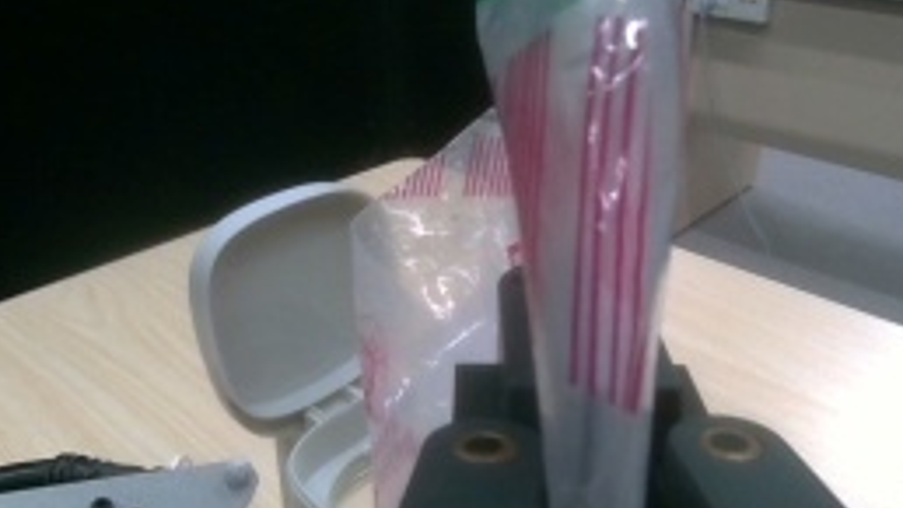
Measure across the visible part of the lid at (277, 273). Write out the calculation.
Actual span ≈ 7.6 cm
Edge pixels: (268, 418), (282, 195)
Span in the image = √((282 - 268)² + (418 - 195)²) = 223 px
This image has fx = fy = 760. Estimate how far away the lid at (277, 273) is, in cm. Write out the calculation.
Depth = focal length · actual span / span in the image = 760 · 7.6 / 223 = 25.9 cm
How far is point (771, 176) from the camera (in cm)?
240.9
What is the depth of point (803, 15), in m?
1.556
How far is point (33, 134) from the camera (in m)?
0.870
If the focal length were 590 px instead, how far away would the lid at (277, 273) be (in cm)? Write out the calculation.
Depth = focal length · actual span / span in the image = 590 · 7.6 / 223 = 20.1 cm
